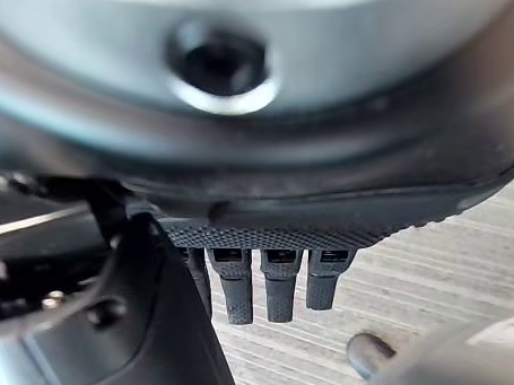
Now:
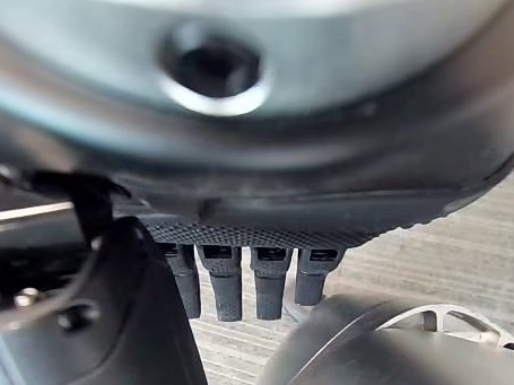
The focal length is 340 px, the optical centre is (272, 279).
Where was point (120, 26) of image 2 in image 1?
moved
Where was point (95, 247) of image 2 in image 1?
on the gripper
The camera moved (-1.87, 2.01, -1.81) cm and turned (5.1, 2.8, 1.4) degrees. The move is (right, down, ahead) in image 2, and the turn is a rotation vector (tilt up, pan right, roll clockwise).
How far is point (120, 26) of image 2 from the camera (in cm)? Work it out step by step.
Match in image 1: it moved, so can't triangulate
Estimated depth ≈ 3.9 cm
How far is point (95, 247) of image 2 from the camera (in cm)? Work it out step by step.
Match in image 1: it moves with the camera, so can't triangulate
Estimated depth ≈ 5.2 cm
